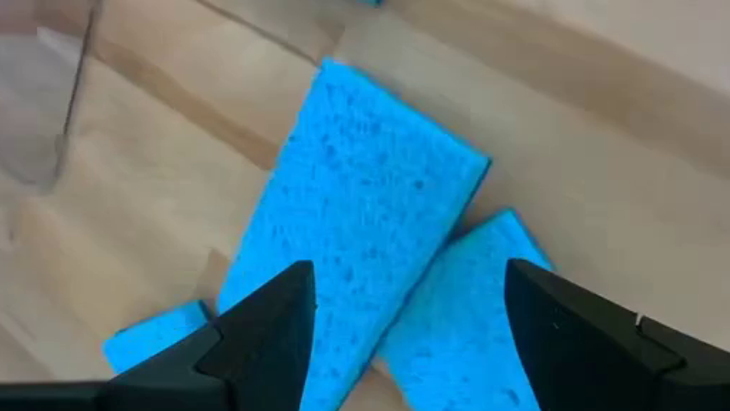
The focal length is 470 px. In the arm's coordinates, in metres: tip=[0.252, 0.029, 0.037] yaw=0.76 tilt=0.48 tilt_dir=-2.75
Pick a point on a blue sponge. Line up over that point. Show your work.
Blue sponge: at (377, 177)
Spot straight below the gripper: (467, 242)
Gap right in the picture ≈ -0.027 m
Gap up in the picture ≈ 0.020 m
Picture right, in the arm's axes = (cos(yaw), sin(yaw)) = (cos(0.76), sin(0.76)) = (0.725, 0.689)
Picture up, in the arm's axes = (-sin(yaw), cos(yaw)) = (-0.689, 0.725)
Move = gap right × picture right + gap up × picture up = -0.027 × (0.725, 0.689) + 0.020 × (-0.689, 0.725) = (-0.033, -0.004) m
Goal = tip + move = (0.252, 0.029) + (-0.033, -0.004) = (0.219, 0.025) m
Length of the move = √((-0.033)² + (-0.004)²) = 0.033 m
Lined up before moving (within 0.02 m)? 0.033 ≥ 0.02, so no
